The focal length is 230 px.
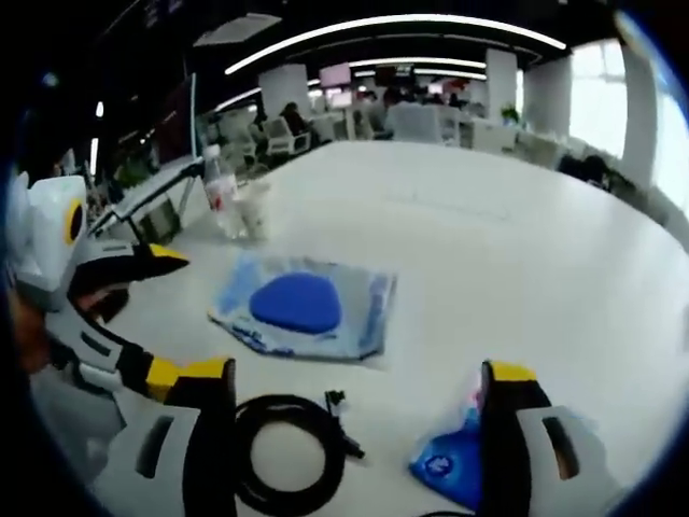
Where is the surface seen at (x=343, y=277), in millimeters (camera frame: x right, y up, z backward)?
(-13, -17, -264)

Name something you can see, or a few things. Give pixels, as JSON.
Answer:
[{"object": "coiled black cable", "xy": [285, 447]}, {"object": "small blue packet", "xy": [451, 465]}]

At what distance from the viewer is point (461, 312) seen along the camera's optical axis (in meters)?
0.224

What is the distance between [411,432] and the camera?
14.1cm

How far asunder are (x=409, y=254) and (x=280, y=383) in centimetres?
22.5

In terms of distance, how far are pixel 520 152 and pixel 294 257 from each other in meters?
3.756

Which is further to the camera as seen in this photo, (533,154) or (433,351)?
(533,154)

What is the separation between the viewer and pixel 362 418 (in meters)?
0.155

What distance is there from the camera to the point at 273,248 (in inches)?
13.79

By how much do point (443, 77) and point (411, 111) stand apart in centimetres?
393.3

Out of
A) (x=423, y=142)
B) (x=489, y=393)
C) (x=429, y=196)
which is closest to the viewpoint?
(x=489, y=393)

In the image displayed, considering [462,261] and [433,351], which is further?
[462,261]

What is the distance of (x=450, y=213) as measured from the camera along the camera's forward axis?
384 millimetres

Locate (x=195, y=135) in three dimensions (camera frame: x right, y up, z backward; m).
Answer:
(-0.403, 0.321, -0.403)

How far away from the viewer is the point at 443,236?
0.332 meters

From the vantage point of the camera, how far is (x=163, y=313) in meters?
0.253

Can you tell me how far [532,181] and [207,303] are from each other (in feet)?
2.794

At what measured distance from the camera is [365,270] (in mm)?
267
